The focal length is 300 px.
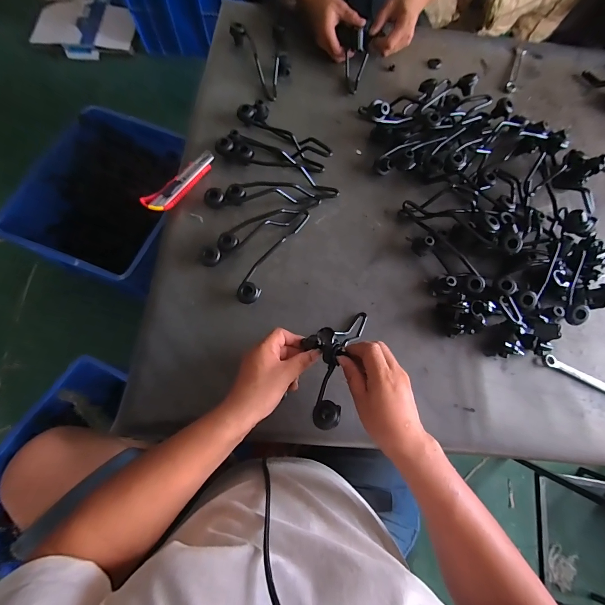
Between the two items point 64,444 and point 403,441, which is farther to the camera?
point 64,444

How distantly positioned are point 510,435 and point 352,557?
0.345 m

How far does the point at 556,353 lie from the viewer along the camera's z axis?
522 mm

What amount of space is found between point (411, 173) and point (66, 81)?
6.401ft

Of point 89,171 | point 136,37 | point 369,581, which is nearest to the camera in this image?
point 369,581

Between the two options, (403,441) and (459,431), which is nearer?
(403,441)

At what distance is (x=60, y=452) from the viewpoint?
0.443 m

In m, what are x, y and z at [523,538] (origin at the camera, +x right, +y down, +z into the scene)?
(0.813, 0.867, 1.117)

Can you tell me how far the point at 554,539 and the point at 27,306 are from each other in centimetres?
219.6

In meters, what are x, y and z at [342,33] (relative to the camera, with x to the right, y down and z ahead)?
(0.081, -0.550, 0.622)

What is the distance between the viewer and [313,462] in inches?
19.63

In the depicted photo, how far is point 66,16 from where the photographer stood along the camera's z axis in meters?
1.566

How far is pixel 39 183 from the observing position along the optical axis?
101.0 cm

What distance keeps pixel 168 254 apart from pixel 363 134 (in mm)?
441

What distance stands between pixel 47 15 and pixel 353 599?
252.8cm

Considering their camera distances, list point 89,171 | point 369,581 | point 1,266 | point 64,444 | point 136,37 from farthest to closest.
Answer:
point 136,37 > point 1,266 > point 89,171 > point 64,444 > point 369,581

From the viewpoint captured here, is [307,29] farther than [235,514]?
Yes

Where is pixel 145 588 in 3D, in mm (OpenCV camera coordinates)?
(-120, 217, 231)

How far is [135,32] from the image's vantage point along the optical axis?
1544mm

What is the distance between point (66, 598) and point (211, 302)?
0.340 m

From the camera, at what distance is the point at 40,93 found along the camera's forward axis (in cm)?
152.4

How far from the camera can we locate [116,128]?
42.61 inches

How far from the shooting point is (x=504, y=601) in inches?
12.36
